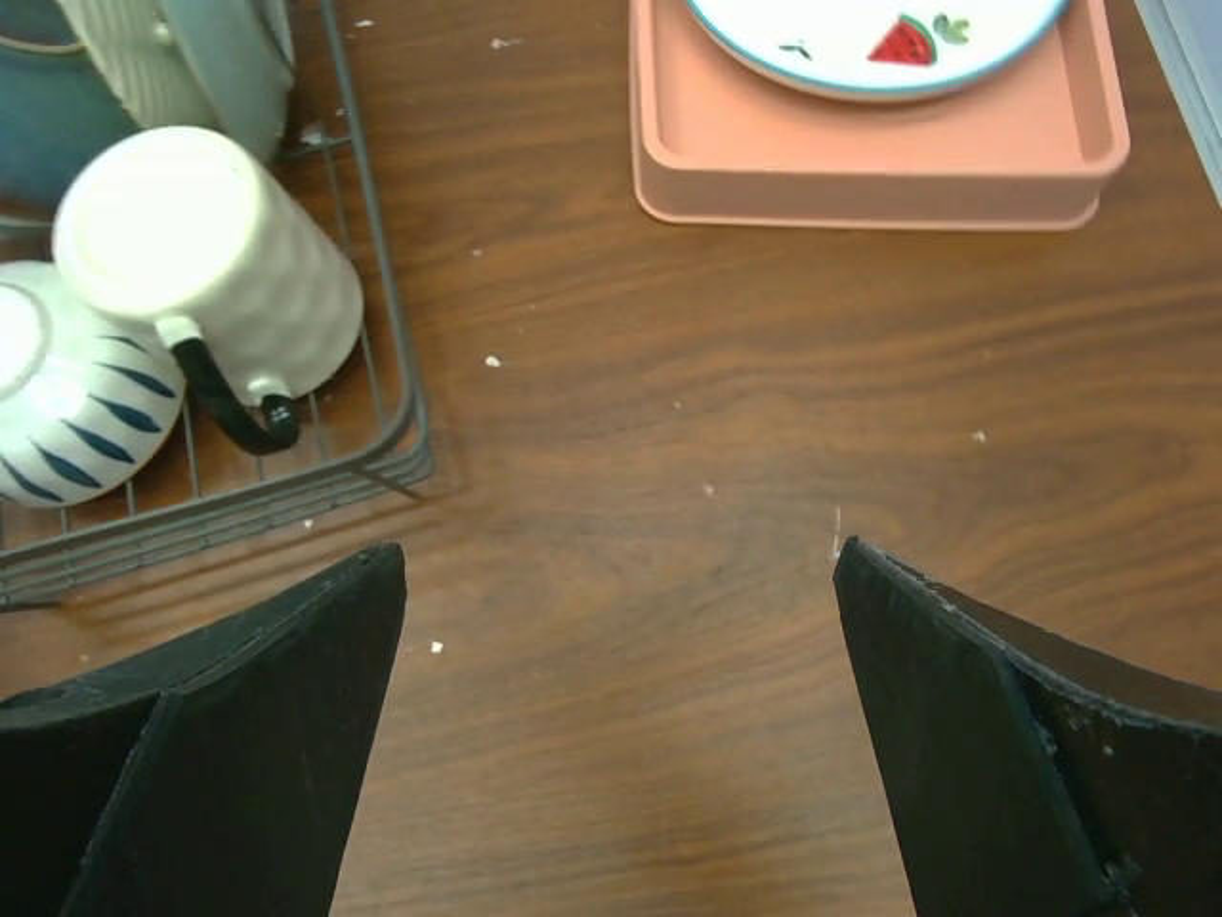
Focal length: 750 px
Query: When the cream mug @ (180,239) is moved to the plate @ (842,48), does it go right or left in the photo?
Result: right
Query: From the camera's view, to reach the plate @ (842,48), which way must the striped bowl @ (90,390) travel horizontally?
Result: right
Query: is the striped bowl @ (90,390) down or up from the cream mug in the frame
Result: down
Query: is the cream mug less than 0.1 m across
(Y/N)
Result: Y
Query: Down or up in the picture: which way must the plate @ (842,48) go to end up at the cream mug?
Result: down
